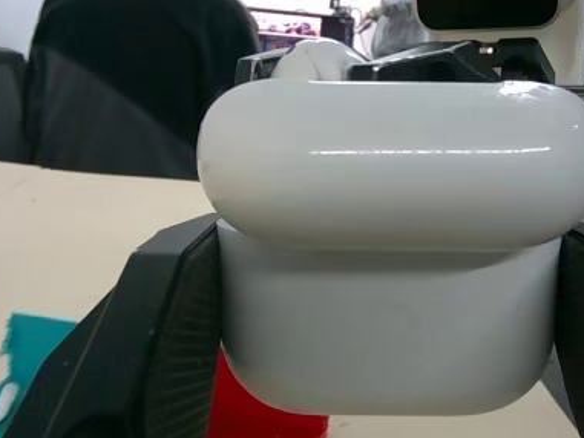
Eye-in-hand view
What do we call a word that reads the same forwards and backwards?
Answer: A word that reads the same in both directions is called a palindrome.
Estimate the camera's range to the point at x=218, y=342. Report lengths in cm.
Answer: Maybe 9.4 centimetres.
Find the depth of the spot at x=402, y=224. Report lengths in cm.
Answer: The camera is 7.6 centimetres from the spot at x=402, y=224.
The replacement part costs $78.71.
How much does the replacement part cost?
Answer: It costs $78.71.
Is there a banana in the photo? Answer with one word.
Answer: No
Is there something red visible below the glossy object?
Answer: Yes, part of something red shows below it.
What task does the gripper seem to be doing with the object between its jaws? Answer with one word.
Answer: Holding
